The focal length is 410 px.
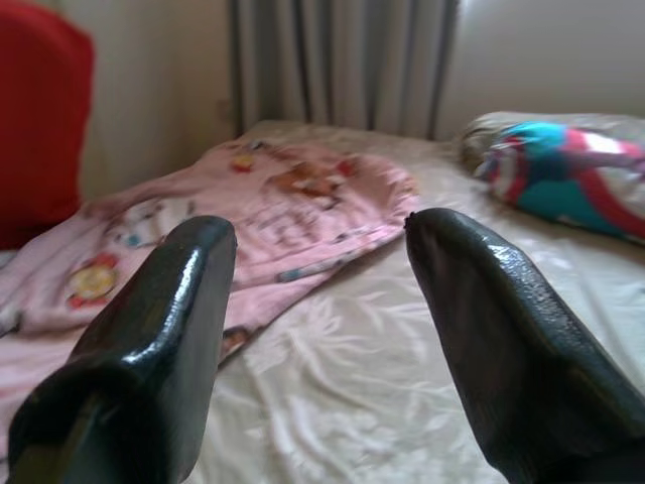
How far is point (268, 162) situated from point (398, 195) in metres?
0.376

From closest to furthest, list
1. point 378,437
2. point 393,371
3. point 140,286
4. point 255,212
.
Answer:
point 140,286 < point 378,437 < point 393,371 < point 255,212

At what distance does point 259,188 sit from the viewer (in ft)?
3.126

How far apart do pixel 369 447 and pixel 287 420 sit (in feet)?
0.330

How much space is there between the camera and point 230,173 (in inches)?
39.48

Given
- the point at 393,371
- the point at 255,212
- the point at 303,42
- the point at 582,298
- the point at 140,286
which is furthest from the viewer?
the point at 303,42

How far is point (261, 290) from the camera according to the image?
62.4cm

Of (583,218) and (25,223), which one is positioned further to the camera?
(583,218)

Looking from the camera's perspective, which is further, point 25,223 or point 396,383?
point 25,223

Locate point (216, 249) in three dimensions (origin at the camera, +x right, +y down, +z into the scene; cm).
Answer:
(-2.1, 0.2, 8.1)

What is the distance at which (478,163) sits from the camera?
3.607ft

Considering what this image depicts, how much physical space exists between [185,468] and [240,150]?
3.583 feet

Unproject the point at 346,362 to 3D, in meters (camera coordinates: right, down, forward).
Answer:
(0.036, 0.174, 0.566)

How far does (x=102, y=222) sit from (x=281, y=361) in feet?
1.724

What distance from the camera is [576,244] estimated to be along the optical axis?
33.82 inches

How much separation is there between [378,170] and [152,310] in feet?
3.087

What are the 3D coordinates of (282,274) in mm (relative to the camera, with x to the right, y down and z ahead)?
(-62, 60, 663)

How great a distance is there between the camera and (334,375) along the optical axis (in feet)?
1.790

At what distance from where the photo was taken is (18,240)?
2.425ft

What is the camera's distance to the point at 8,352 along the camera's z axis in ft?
1.580

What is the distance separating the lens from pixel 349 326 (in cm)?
62.6

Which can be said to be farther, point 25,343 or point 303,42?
point 303,42

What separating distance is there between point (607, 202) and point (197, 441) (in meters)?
1.002
